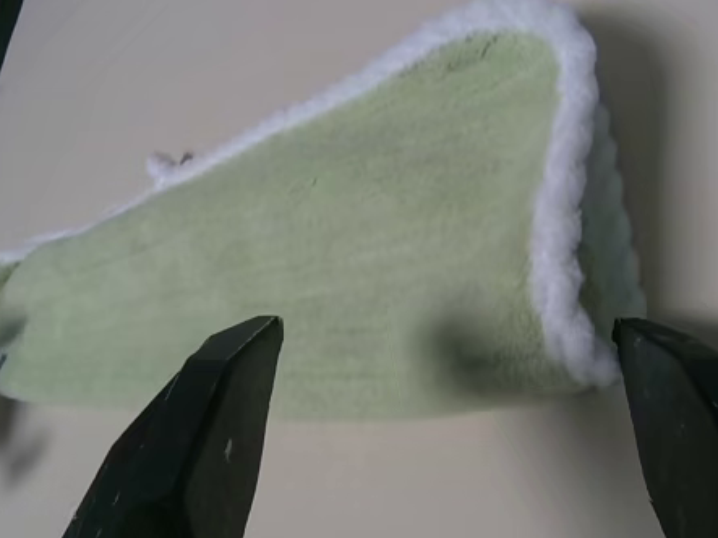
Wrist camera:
Next, the distance between the spot at x=375, y=386 and the spot at x=297, y=93. I need it in cm. Answer in a sentence. Answer: The vector from the spot at x=375, y=386 to the spot at x=297, y=93 has a length of 14.7 centimeters.
How far is the spot at x=334, y=286 from where the picture was taken in cm? Answer in a sentence. Answer: Seen from the camera, the spot at x=334, y=286 lies at a depth of 18.7 centimeters.
I'd like to know how much farther the spot at x=297, y=93 is than the spot at x=551, y=467 from where the camera is. I need it in cm. Answer in a sentence. Answer: How much farther the spot at x=297, y=93 is than the spot at x=551, y=467 from the camera: 13.0 centimeters.
Is it the case that the spot at x=375, y=386 lies farther from the camera than the spot at x=598, y=522? (yes/no) Answer: yes
Give me the range from the camera to the spot at x=709, y=234. I need it in cm. Answer in a sentence. Answer: Seen from the camera, the spot at x=709, y=234 lies at a depth of 13.0 centimeters.
How far does the camera sit from the spot at x=506, y=496 in cm? Answer in a sentence. Answer: Seen from the camera, the spot at x=506, y=496 lies at a depth of 14.7 centimeters.
Checking: how far is the spot at x=709, y=234 from the spot at x=598, y=522 in cm? Answer in a sentence. Answer: Measured in 3D, the distance from the spot at x=709, y=234 to the spot at x=598, y=522 is 6.5 centimeters.
